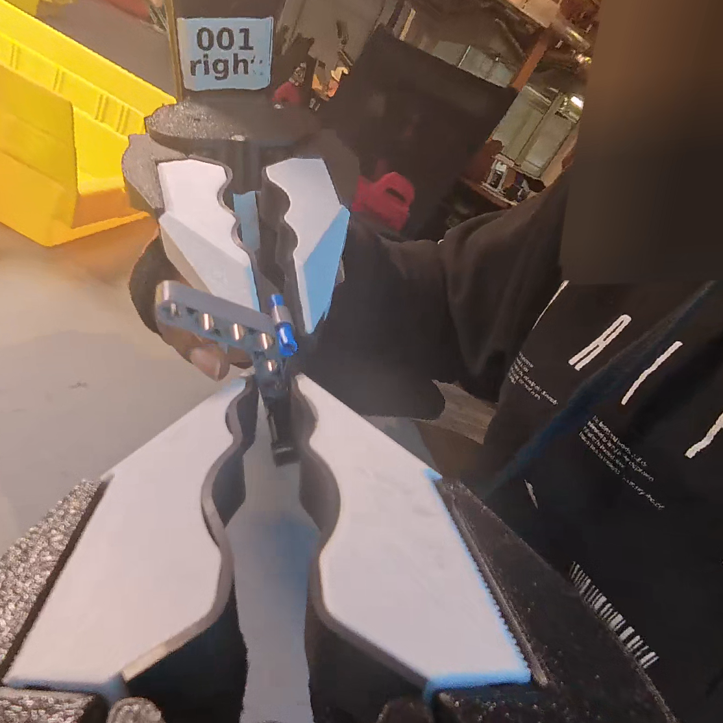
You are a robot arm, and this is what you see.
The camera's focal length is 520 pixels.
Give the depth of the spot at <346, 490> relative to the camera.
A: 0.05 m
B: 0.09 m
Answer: B
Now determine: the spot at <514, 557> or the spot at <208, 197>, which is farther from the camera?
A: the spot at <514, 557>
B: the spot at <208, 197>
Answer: B
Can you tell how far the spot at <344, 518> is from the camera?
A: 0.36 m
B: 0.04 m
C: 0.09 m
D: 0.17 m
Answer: C
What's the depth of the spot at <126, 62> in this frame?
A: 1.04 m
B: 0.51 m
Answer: A
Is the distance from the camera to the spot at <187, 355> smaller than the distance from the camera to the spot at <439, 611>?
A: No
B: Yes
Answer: A
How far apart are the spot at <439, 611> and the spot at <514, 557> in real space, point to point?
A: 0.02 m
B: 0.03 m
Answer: A
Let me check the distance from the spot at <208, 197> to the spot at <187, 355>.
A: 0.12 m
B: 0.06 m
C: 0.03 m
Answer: B
